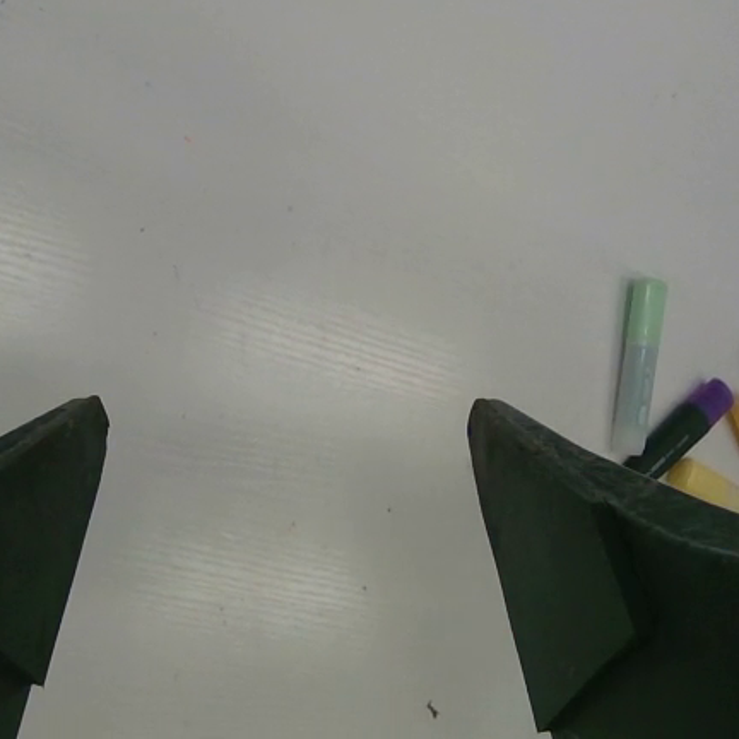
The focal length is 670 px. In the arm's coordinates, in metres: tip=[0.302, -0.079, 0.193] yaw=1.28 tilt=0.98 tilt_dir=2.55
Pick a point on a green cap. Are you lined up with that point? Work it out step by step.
Green cap: at (647, 293)
Where the gripper would land if lowered vertically: (140, 382)
Error right in the picture ≈ 0.323 m
Error up in the picture ≈ 0.053 m
Picture right, in the arm's axes = (cos(yaw), sin(yaw)) = (cos(1.28), sin(1.28)) = (0.287, 0.958)
Picture up, in the arm's axes = (-sin(yaw), cos(yaw)) = (-0.958, 0.287)
Move = error right × picture right + error up × picture up = 0.323 × (0.287, 0.958) + 0.053 × (-0.958, 0.287) = (0.042, 0.325) m
New position = tip + move = (0.302, -0.079) + (0.042, 0.325) = (0.344, 0.246) m
Distance to move = √(0.042² + 0.325²) = 0.328 m
Lined up (within 0.02 m)? 0.328 ≥ 0.02, so no
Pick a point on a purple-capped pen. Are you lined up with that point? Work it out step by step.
Purple-capped pen: at (681, 430)
Where the gripper would land if lowered vertically: (140, 382)
Error right in the picture ≈ 0.363 m
Error up in the picture ≈ -0.040 m
Picture right, in the arm's axes = (cos(yaw), sin(yaw)) = (cos(1.28), sin(1.28)) = (0.287, 0.958)
Picture up, in the arm's axes = (-sin(yaw), cos(yaw)) = (-0.958, 0.287)
Move = error right × picture right + error up × picture up = 0.363 × (0.287, 0.958) + (-0.040) × (-0.958, 0.287) = (0.143, 0.336) m
New position = tip + move = (0.302, -0.079) + (0.143, 0.336) = (0.445, 0.257) m
Distance to move = √(0.143² + 0.336²) = 0.365 m
Lined up (within 0.02 m)? 0.365 ≥ 0.02, so no
